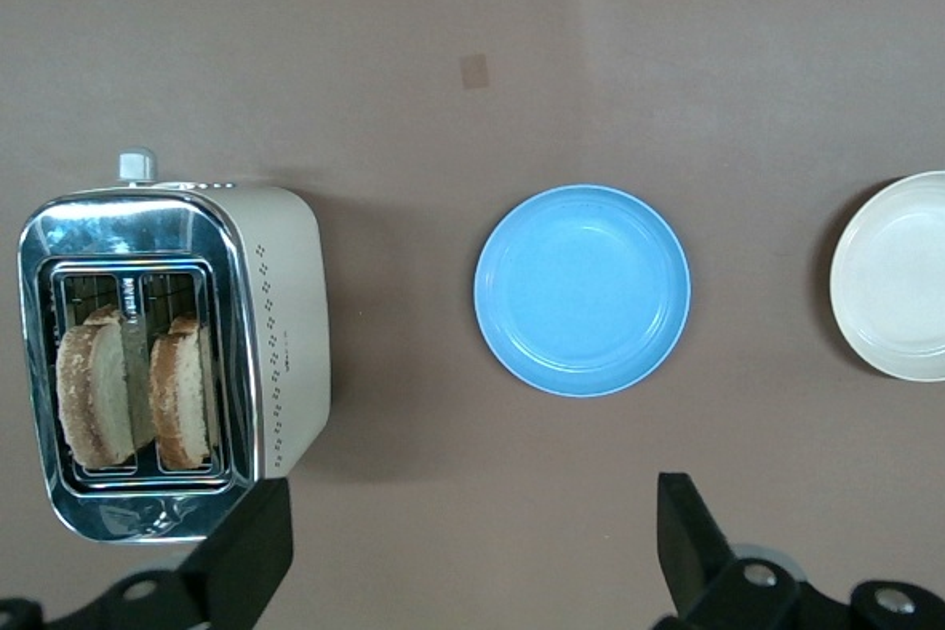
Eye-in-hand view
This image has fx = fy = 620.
(1) To push the toaster off the nearer of the photo's left and right edges, which side of it do I poke, left or right?
Solution: right
(2) Was the camera aimed too far right to have the toaster centred?
Solution: yes
